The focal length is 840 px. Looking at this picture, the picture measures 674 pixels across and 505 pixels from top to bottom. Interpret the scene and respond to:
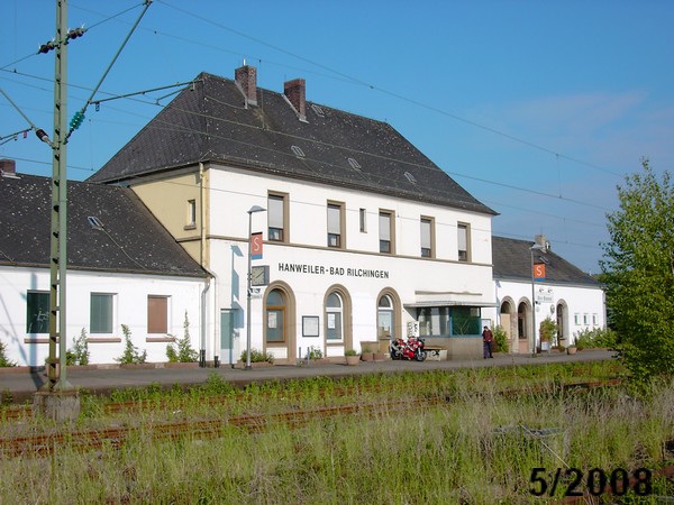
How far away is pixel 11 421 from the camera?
14.7 meters

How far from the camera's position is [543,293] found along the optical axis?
52.7 meters

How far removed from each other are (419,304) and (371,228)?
461 cm

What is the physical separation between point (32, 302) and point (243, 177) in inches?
398

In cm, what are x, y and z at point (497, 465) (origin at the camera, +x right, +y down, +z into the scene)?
(170, 227, 892)

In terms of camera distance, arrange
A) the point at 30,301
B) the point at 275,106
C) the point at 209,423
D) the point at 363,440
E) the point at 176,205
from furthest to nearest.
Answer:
the point at 275,106 → the point at 176,205 → the point at 30,301 → the point at 209,423 → the point at 363,440

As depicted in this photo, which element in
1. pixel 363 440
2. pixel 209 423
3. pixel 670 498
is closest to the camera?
pixel 670 498

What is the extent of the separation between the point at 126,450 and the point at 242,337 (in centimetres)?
2281

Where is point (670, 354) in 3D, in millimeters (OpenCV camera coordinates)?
(5487, 1675, 13812)

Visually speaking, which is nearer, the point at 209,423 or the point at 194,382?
the point at 209,423

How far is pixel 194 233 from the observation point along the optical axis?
32.8m

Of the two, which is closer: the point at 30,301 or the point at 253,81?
the point at 30,301

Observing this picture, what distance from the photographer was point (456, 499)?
7.65 metres

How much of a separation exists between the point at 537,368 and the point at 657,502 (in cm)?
2267

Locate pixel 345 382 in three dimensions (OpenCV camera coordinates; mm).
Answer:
(243, 3736, 24141)

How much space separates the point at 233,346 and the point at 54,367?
16.8 m

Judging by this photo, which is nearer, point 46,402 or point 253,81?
point 46,402

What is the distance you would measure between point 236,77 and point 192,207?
886 centimetres

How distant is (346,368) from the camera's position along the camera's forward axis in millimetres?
31453

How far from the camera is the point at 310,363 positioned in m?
34.6

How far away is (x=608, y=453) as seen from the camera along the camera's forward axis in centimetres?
953

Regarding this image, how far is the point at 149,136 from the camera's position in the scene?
37.0 m

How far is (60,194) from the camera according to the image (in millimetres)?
15820
